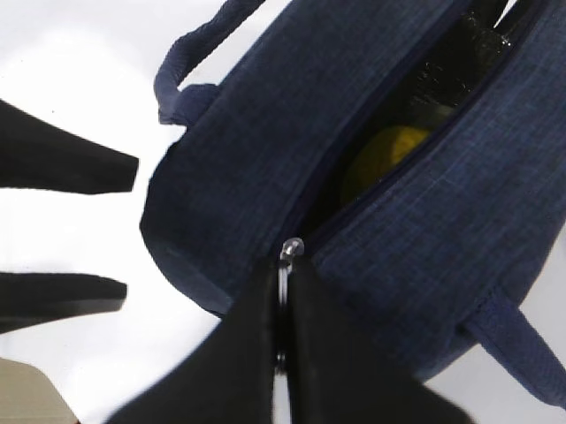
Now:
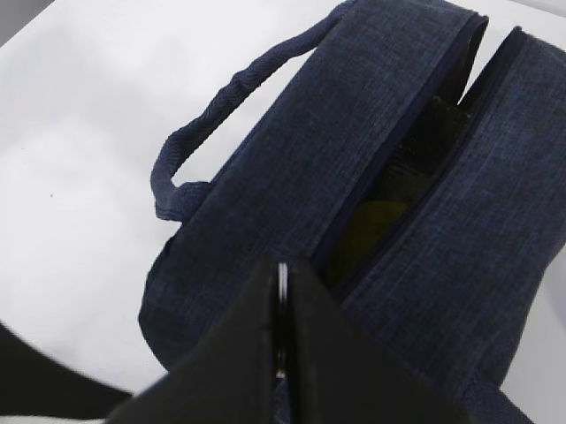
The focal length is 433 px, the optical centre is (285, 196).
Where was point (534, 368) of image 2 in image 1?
[534, 305]
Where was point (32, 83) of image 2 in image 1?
out of view
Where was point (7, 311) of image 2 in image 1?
[8, 223]
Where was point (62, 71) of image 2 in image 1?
out of view
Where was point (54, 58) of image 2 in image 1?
out of view
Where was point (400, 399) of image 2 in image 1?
on the gripper
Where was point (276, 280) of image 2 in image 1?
on the gripper
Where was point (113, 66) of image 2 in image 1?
out of view
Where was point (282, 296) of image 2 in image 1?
on the gripper
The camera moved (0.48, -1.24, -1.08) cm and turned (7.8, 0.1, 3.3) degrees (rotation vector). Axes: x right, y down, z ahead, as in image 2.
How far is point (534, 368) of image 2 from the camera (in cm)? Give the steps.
Same point in image 1: (534, 305)
Lens distortion: small
With the camera's turn undone = (534, 305) rotated by (-7.8, -0.1, -3.3) degrees = (551, 355)
Disparity in x = 551 - 534 = 17 px
Pixels from centre = 551 - 285 = 266 px
Depth = (focal length * move right - pixels from centre * move ahead) / disparity = (433 * 0.48 - 266 * (-1.08)) / 17 = (207.84 - (-287.28)) / 17 = 495.12 / 17 = 29.1 cm
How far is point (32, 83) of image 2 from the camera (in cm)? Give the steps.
Same point in image 1: out of view, so can't triangulate
Depth: about 54.9 cm
